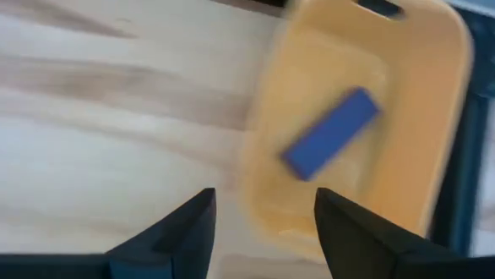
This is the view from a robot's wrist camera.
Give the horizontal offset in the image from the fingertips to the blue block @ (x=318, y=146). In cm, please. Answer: right by 4.5cm
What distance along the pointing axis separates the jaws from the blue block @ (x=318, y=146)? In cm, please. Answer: approximately 8.7cm
